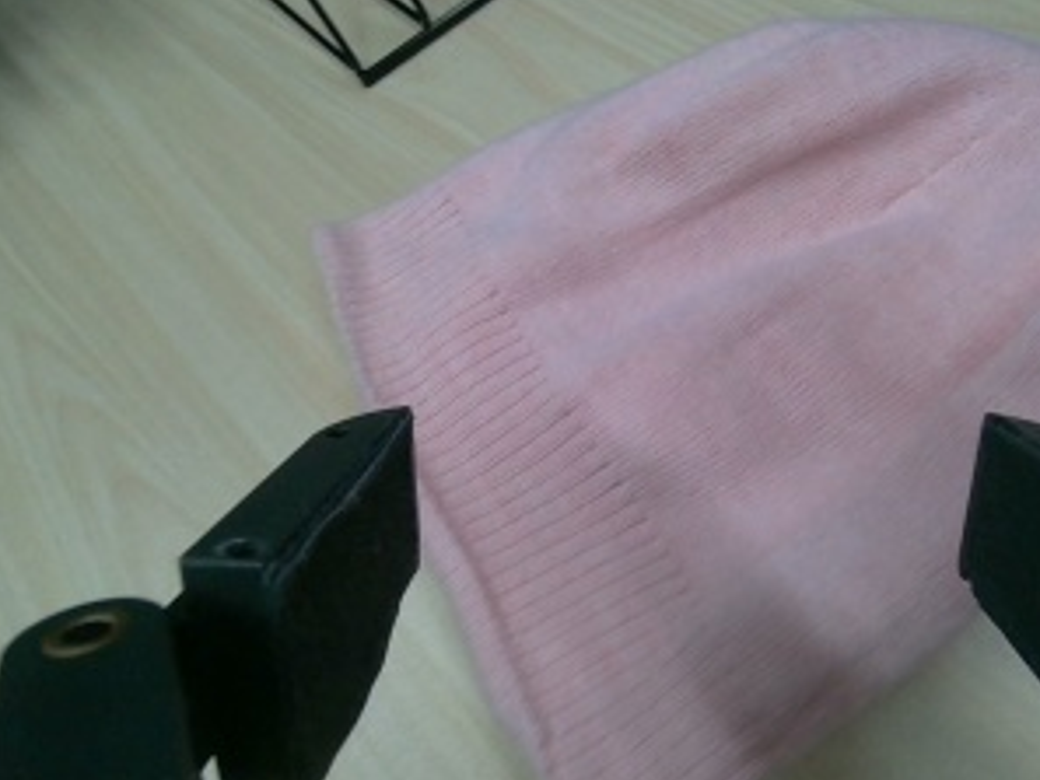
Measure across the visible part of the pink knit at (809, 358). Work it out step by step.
Actual size: about 15.8 cm
Opposite edges: (679, 63), (936, 646)
Size in pixels = sqrt((936 - 679)^2 + (646 - 63)^2) = 637 px
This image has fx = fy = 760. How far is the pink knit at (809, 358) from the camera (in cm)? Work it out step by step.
Distance from the camera = focal length * actual size / size in pixels = 760 * 15.8 / 637 = 18.9 cm
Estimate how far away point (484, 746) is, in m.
0.178
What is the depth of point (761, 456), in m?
0.183
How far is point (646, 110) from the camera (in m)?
0.206
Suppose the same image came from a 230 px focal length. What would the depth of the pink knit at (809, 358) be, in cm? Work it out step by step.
Distance from the camera = focal length * actual size / size in pixels = 230 * 15.8 / 637 = 5.7 cm
